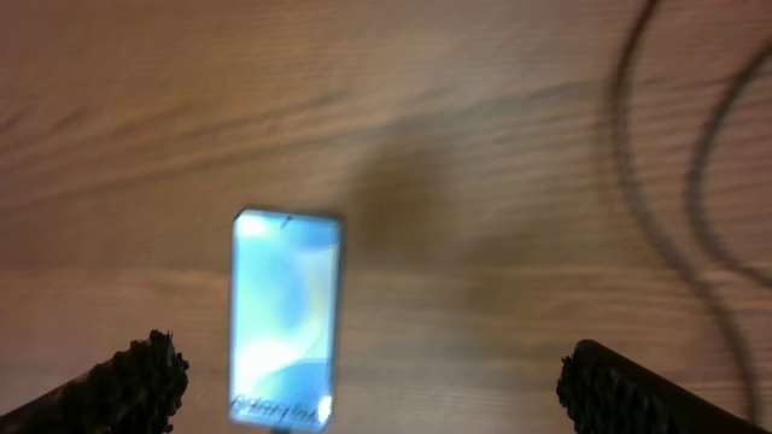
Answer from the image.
Operator: Tell me the distance from the viewpoint to the phone located at (287, 245). Report lengths in inches.
Robot: 10.3
Operator: Work out how far left or right the phone located at (287, 245) is from the claw. Report lengths in inches.
Robot: left by 2.6
